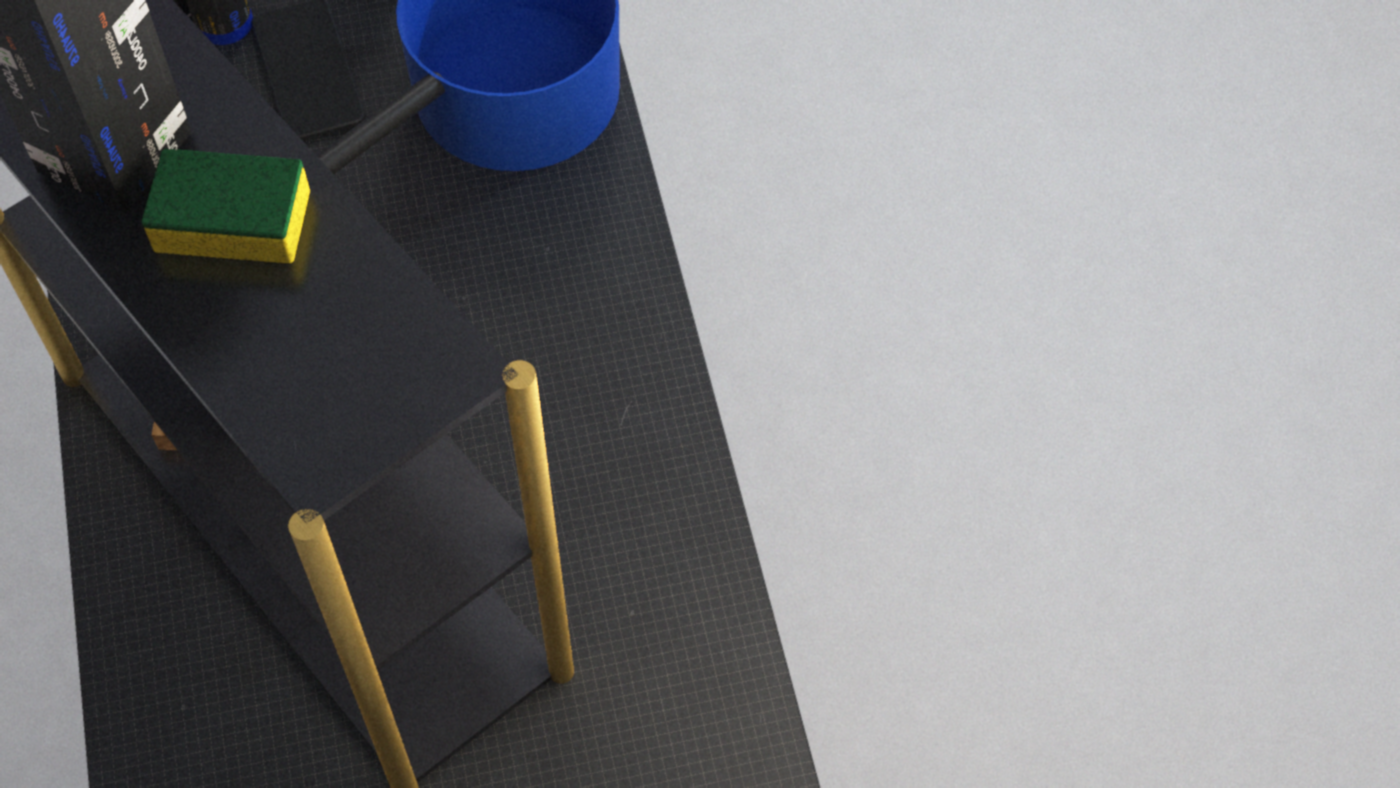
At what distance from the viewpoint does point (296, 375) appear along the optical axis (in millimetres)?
1198

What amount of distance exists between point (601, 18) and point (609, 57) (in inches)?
4.10

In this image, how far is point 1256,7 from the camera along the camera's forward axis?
3.026 metres

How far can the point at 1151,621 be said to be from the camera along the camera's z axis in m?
2.530

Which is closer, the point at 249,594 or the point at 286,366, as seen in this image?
the point at 286,366

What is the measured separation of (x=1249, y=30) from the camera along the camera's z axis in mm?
3004

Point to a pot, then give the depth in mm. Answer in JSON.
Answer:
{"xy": [501, 64], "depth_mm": 1913}

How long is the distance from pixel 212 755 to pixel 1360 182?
1941 mm

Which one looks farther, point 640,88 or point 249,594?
point 640,88

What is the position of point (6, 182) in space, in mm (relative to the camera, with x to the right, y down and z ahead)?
(-985, -300, 2852)

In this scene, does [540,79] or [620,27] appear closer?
[540,79]

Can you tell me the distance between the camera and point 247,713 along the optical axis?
5.230 ft

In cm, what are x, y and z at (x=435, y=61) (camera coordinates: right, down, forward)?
(-25.2, -31.7, 191.4)

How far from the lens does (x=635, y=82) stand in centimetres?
294.8

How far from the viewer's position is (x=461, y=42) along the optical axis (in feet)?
6.319

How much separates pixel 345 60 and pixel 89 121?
751 millimetres

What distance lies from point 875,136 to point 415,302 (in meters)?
1.760

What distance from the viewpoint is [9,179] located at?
2855 mm
